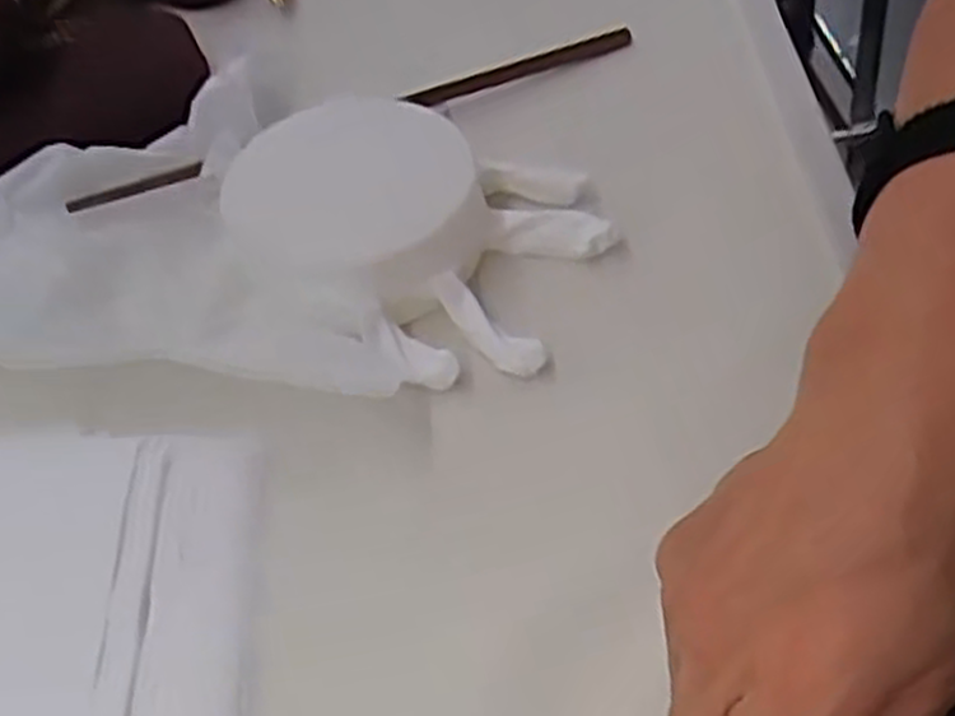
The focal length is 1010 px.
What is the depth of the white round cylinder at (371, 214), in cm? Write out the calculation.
Edges: (220, 212), (492, 212)
Actual size ~ 9.9 cm
Size in the image = 492 - 220 = 272 px
Depth = focal length * actual size / size in the image = 1010 * 9.9 / 272 = 36.8 cm
